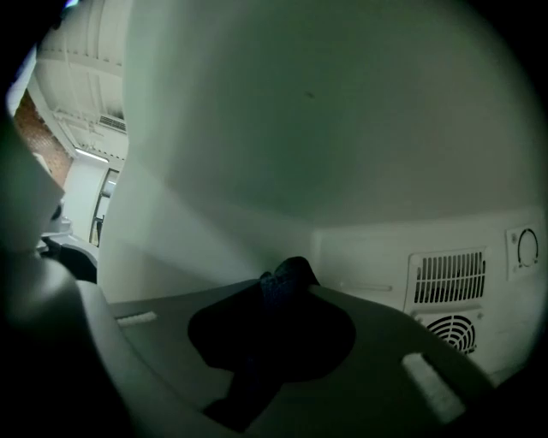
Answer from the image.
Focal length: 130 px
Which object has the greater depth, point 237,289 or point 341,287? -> Point 341,287.
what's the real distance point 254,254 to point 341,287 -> 0.117 m.
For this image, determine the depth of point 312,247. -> 0.170 m.
